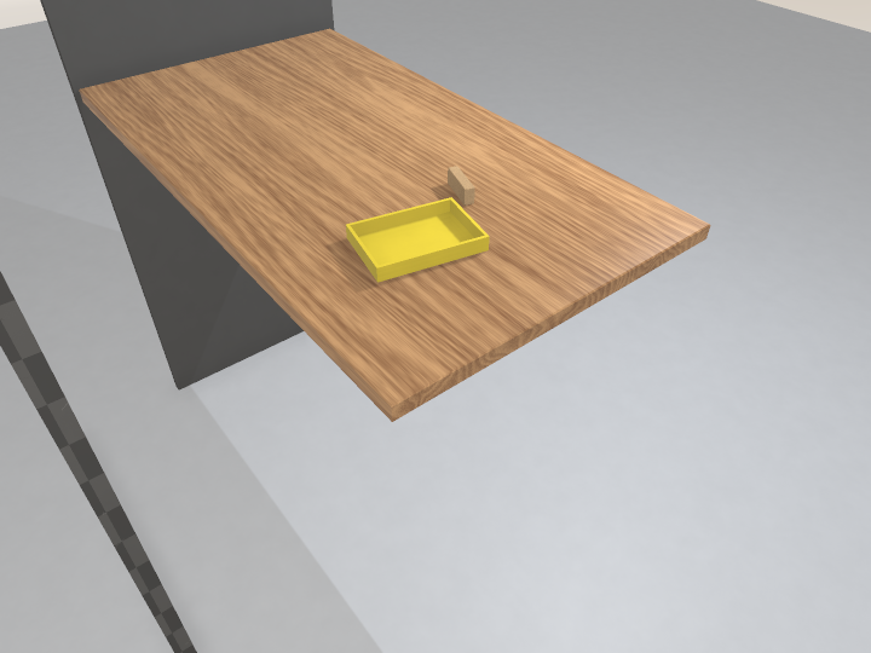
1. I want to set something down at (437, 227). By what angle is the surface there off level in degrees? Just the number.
0
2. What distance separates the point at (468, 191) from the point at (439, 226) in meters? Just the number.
0.085
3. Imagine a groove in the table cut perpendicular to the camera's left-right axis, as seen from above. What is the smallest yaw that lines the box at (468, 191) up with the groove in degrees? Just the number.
21
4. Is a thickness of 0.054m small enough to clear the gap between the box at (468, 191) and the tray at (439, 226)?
No
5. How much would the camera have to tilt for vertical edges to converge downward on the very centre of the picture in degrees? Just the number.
48
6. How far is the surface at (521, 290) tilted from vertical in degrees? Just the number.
90
